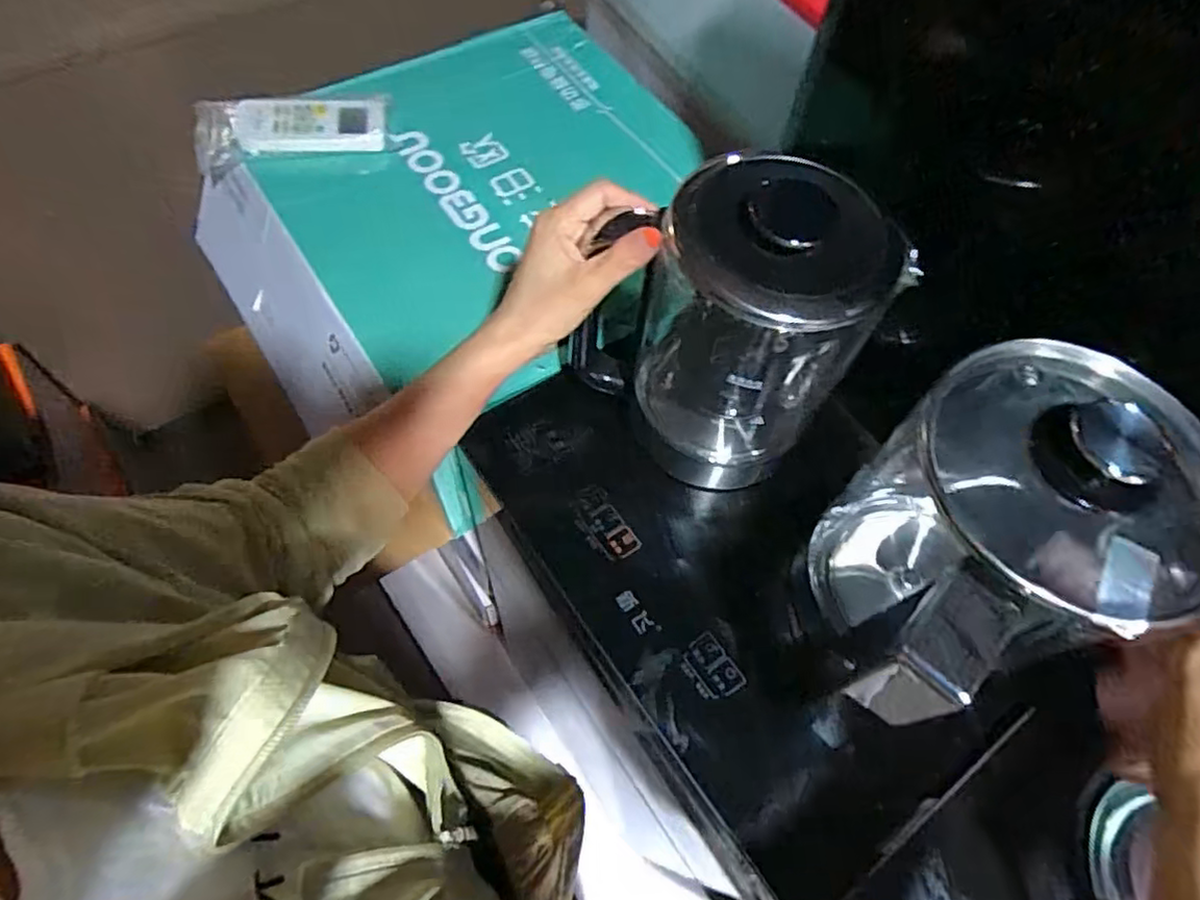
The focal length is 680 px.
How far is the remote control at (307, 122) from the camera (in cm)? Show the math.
Opposite edges: (230, 126), (386, 123)
Actual size parallel to the image plane ~ 14.6 cm
Size in the image = sqrt((386 - 230)**2 + (126 - 123)**2) = 156 px
Depth = focal length * actual size / size in the image = 680 * 14.6 / 156 = 63.6 cm
